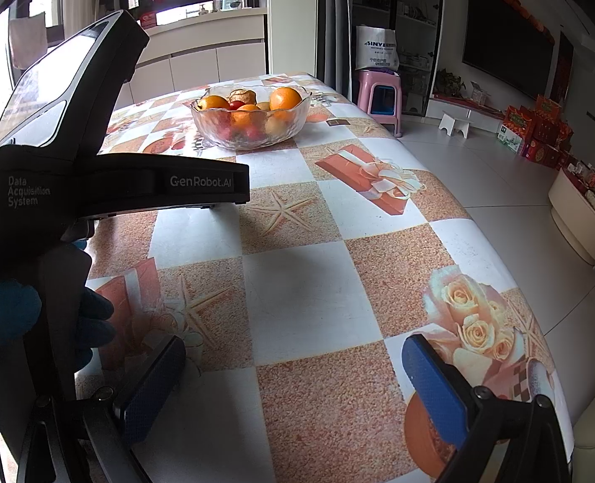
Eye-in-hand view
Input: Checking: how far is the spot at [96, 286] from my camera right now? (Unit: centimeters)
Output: Approximately 12.8 centimeters.
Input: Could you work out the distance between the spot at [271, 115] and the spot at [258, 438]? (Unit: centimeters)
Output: Approximately 22.7 centimeters.
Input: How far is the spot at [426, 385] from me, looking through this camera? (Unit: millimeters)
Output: Approximately 79 millimeters.
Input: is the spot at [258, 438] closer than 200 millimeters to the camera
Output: Yes.
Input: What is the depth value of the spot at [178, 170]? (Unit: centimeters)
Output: Approximately 8.9 centimeters.
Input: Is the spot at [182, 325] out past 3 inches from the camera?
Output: Yes.
